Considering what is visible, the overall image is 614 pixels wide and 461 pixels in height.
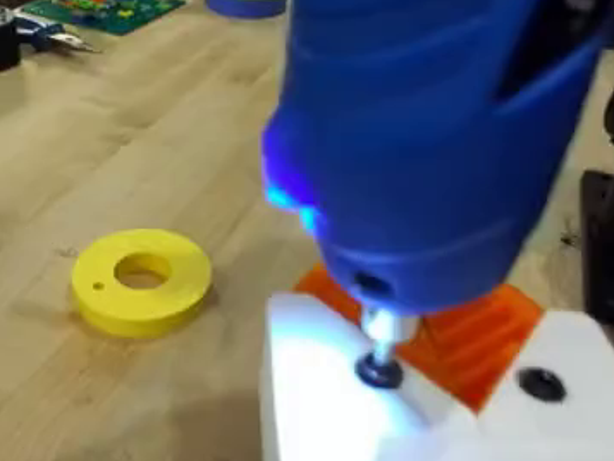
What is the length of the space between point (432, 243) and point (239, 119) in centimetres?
51.3

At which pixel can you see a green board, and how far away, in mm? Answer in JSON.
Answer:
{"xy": [104, 4], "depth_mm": 828}

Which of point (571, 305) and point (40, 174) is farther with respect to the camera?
point (40, 174)

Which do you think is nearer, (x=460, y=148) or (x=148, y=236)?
(x=460, y=148)

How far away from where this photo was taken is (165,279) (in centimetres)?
41.0

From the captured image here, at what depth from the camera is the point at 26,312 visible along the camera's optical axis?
37.4cm

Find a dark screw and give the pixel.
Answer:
(380, 370)

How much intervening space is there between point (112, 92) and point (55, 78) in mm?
70

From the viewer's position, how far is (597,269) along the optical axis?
0.46 m

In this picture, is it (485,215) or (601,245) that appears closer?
(485,215)

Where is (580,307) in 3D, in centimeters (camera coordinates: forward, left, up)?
(45.1, -18.5, -5.2)

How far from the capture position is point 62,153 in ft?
1.72

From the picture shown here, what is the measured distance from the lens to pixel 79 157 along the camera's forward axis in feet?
1.71

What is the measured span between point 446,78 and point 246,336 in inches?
11.87

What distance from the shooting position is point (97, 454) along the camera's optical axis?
306 millimetres

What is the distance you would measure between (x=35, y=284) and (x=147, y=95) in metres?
0.30

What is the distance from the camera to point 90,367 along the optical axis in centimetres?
34.9

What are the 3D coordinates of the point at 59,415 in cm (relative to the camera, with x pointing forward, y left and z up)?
(32.1, 13.0, -9.8)

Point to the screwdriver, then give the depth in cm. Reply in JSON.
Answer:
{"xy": [449, 88], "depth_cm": 10.4}

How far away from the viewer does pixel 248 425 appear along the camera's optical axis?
334 millimetres
